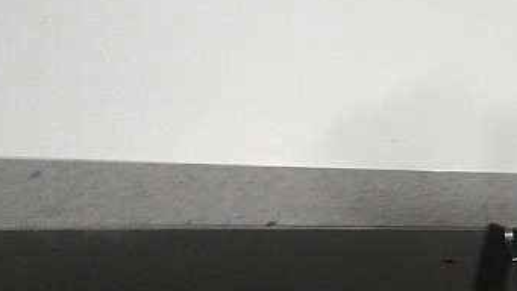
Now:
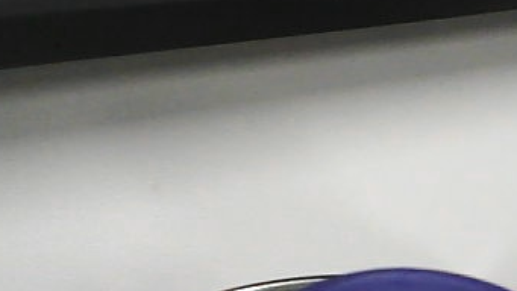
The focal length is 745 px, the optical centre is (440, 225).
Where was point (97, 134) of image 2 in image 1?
out of view
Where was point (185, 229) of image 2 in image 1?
out of view
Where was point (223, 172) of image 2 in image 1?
out of view
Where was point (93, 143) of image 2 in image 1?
out of view
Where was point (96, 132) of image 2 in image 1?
out of view
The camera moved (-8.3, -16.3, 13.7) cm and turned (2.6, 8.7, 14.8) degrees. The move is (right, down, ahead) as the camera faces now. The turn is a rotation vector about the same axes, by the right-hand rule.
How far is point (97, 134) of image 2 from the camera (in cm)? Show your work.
Same point in image 1: out of view, so can't triangulate
Depth by eye ≈ 29.9 cm
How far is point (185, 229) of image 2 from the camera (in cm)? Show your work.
Same point in image 1: out of view, so can't triangulate
Depth by eye ≈ 33.3 cm
